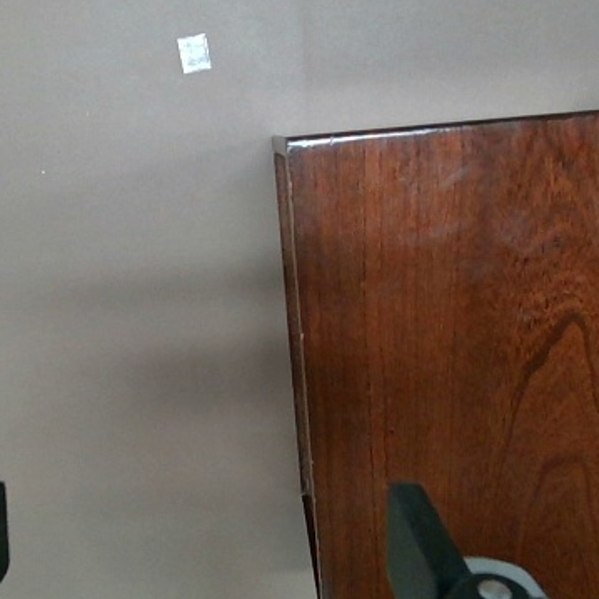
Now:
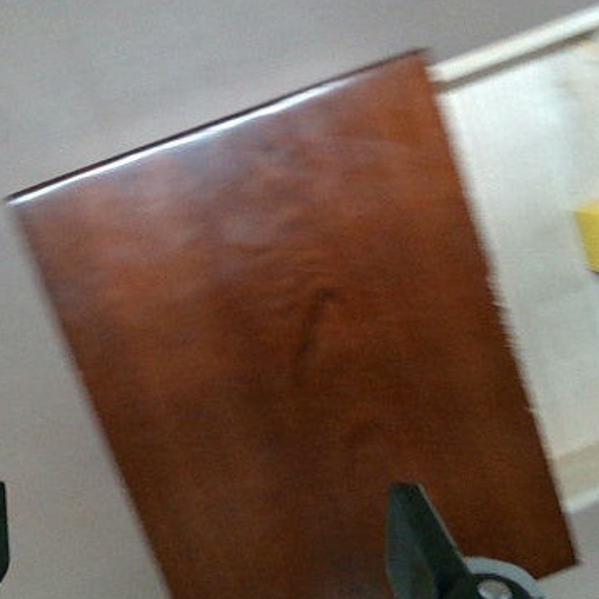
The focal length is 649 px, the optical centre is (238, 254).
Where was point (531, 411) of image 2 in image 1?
out of view
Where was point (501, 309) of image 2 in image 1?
out of view
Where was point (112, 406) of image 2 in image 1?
[326, 376]
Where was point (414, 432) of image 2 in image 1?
out of view
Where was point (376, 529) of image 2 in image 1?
[541, 558]
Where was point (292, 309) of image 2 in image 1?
[535, 324]
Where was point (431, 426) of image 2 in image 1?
out of view
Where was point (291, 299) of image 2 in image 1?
[536, 314]
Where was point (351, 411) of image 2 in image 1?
[557, 438]
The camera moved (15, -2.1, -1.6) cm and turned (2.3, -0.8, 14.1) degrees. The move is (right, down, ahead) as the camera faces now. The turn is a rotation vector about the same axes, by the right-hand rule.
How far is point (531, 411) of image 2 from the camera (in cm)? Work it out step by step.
Match in image 1: out of view, so can't triangulate
Depth ≈ 39.6 cm
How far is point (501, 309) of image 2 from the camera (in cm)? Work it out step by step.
Match in image 1: out of view, so can't triangulate
Depth ≈ 38.7 cm
